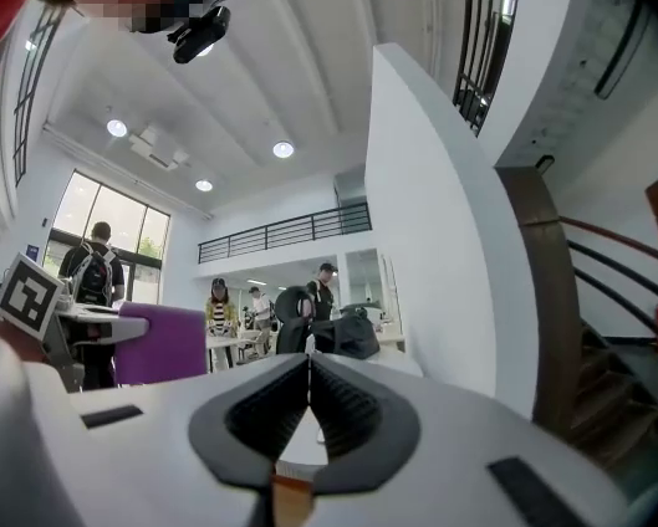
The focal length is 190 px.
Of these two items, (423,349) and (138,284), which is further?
(138,284)

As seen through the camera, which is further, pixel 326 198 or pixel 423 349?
pixel 326 198

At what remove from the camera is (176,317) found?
0.687 ft

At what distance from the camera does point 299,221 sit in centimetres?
483.3

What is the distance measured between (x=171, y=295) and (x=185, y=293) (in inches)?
18.62

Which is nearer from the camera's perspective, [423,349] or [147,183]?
[423,349]

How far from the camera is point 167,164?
3.158 m

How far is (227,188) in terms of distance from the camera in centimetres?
547.4

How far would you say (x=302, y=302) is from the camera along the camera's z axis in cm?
85.4

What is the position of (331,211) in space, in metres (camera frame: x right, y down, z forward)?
(0.074, -1.311, 4.689)

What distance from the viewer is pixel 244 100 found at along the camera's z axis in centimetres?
320.4

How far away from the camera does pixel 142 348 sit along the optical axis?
161mm

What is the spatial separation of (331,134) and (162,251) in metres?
6.021

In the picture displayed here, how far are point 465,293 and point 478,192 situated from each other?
21.6 centimetres

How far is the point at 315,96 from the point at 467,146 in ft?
16.337

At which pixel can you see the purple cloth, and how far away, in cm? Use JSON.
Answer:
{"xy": [161, 343], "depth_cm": 18.3}

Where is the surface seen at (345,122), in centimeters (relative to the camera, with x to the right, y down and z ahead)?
(51.2, -381.2, 440.6)

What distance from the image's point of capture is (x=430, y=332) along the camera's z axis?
0.668 m
